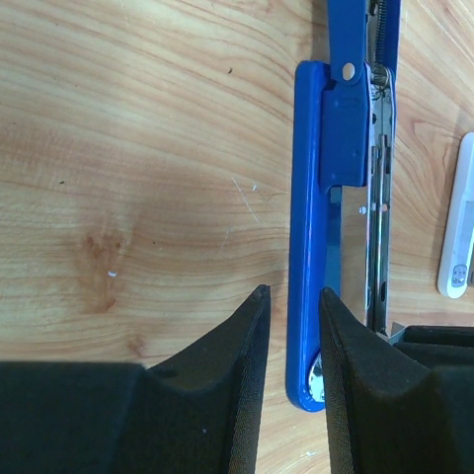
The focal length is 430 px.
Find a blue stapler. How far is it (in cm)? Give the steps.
Pixel: (344, 114)
Opposite edges: (292, 203), (389, 207)
Size in pixels = √((389 − 292)² + (207 − 203)²) = 97 px
True size ≈ 3.8 cm
Depth = focal length × true size ÷ size in pixels = 430 × 3.8 ÷ 97 = 16.8 cm
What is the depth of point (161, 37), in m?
0.127
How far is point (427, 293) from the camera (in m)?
0.268
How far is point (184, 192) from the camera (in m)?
0.140
